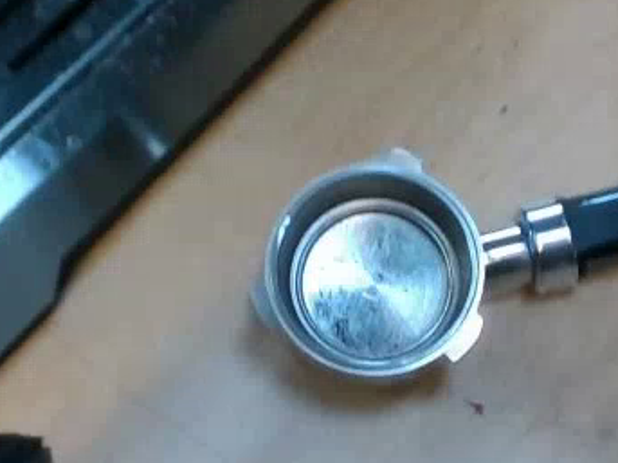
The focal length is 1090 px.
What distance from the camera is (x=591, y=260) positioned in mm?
318

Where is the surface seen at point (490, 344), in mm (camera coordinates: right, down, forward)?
(55, 34, 326)

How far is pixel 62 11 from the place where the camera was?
316 mm

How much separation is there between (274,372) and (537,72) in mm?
139

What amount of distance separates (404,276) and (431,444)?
49 millimetres

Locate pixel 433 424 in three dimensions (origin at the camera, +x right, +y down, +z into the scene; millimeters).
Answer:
(36, 56, 316)

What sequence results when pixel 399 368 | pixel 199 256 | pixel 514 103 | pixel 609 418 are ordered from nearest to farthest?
pixel 399 368 → pixel 609 418 → pixel 199 256 → pixel 514 103

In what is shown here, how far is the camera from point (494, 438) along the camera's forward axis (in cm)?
31.3

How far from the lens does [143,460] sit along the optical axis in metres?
0.314

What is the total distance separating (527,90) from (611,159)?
0.123 ft

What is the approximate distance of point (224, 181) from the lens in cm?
35.5

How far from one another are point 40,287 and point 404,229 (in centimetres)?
10.4

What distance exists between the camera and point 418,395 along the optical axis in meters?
0.320

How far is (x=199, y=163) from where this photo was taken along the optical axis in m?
0.358

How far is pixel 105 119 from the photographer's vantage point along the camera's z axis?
307mm

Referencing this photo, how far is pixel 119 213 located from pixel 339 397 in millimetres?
92

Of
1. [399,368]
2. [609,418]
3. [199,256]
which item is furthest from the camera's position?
[199,256]

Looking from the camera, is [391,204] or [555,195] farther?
[555,195]

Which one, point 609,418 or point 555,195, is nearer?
point 609,418

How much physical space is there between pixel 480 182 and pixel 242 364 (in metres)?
0.097

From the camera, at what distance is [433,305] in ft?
1.006

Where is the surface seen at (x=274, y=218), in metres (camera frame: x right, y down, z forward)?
(-0.011, -0.004, 0.348)

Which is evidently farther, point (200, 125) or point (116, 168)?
point (200, 125)
